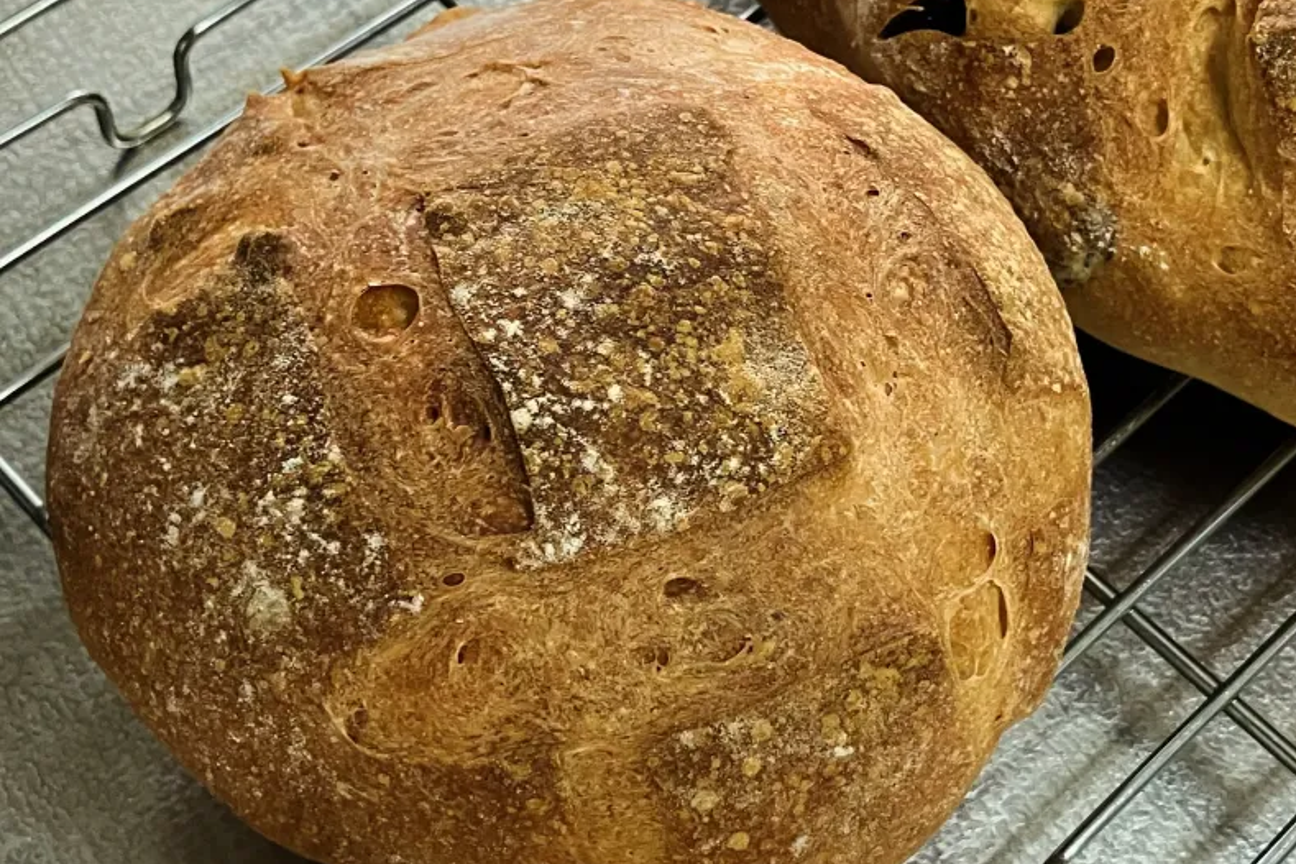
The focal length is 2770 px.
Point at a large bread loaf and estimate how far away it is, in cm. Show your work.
Pixel: (583, 472)
Edge pixels: (58, 431), (1084, 513)
Span in pixels = √((1084 - 58)² + (513 - 431)²) = 1029 px
True span ≈ 17.5 cm
Distance = focal length · true span / span in pixels = 2770 · 17.5 / 1029 = 47.1 cm
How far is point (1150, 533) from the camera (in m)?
0.587
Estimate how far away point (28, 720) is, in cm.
56.2
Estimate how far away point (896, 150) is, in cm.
50.4
